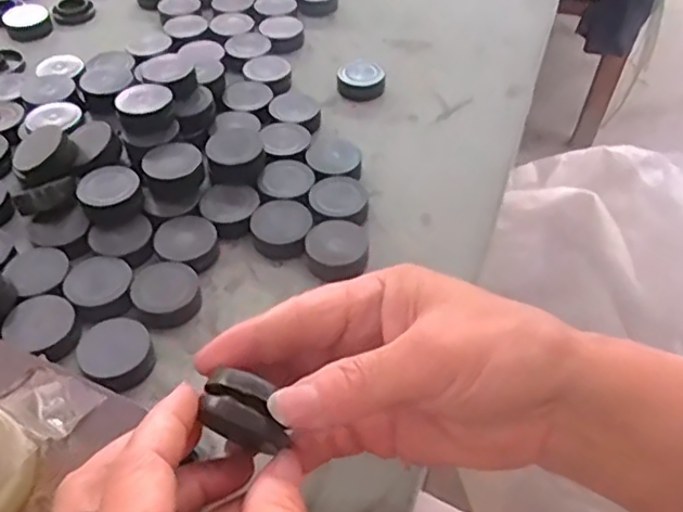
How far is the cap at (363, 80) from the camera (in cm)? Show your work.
Edge pixels: (336, 80), (385, 80)
Real size ≈ 3.4 cm
Size in pixels = 385 - 336 = 49 px
Focal length ≈ 670 px
Depth = focal length × real size / size in pixels = 670 × 3.4 / 49 = 46.5 cm
